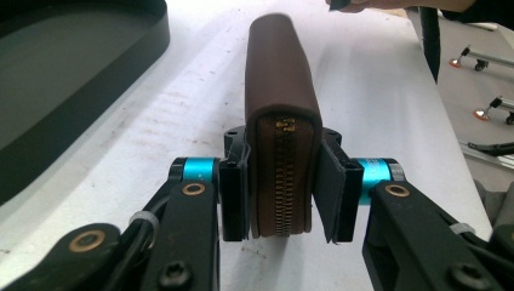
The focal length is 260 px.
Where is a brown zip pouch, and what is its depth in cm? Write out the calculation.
Pixel: (284, 126)
Edges: (246, 126), (322, 123)
Apparent size = √((322 - 246)² + (126 - 123)²) = 76 px
Physical size ≈ 2.6 cm
Distance from the camera = focal length · physical size / apparent size = 260 · 2.6 / 76 = 8.9 cm
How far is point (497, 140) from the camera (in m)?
1.22
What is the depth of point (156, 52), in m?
0.24
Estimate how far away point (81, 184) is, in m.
0.15
